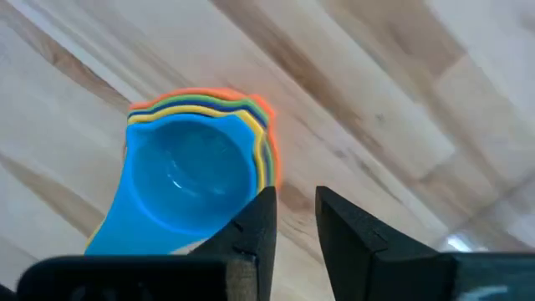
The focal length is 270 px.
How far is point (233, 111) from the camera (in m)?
0.13
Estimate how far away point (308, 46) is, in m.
0.17
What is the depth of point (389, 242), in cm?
6.2
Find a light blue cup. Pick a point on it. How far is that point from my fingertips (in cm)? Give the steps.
Where the fingertips would meet: at (298, 197), depth ≈ 10.9 cm
Light blue cup: at (188, 181), depth ≈ 15.7 cm
Forward = object depth - fingertip depth = 15.7 - 10.9 = 4.8 cm
Right of the fingertips ≈ -5.9 cm
Down from the fingertips ≈ -0.1 cm
Total distance = √(forward² + right² + down²) = √(4.8² + (-5.9)² + (-0.1)²) = 7.6 cm
